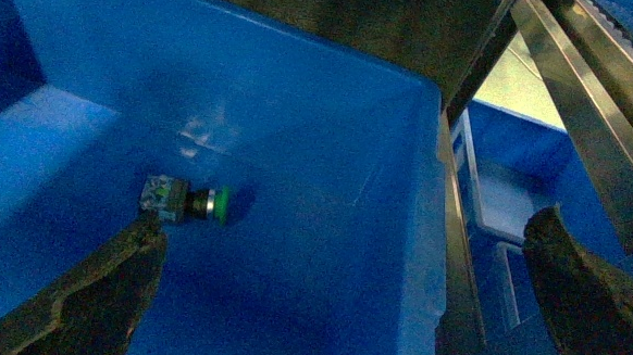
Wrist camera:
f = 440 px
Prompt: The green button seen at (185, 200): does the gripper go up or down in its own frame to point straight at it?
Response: down

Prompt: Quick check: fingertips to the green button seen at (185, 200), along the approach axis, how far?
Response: 22.7 centimetres

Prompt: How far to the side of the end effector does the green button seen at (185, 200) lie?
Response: 12.1 centimetres left

